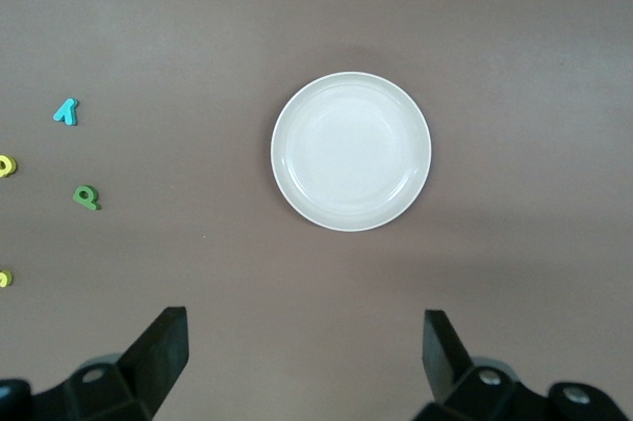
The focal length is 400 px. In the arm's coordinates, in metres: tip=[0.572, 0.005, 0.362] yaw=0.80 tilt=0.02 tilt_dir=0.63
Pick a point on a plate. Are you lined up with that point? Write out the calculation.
Plate: pixel (350, 142)
Going straight down, the gripper lands at: (319, 186)
Error right in the picture ≈ 0.040 m
Error up in the picture ≈ 0.056 m
Picture right, in the arm's axes = (cos(yaw), sin(yaw)) = (cos(0.80), sin(0.80)) = (0.697, 0.717)
Picture up, in the arm's axes = (-sin(yaw), cos(yaw)) = (-0.717, 0.697)
Move = error right * picture right + error up * picture up = 0.040 * (0.697, 0.717) + 0.056 * (-0.717, 0.697) = (-0.012, 0.068) m
Goal = tip + move = (0.572, 0.005) + (-0.012, 0.068) = (0.560, 0.073) m
Distance to move = sqrt((-0.012)^2 + 0.068^2) = 0.069 m
Lined up (within 0.02 m)? 0.069 >= 0.02, so no
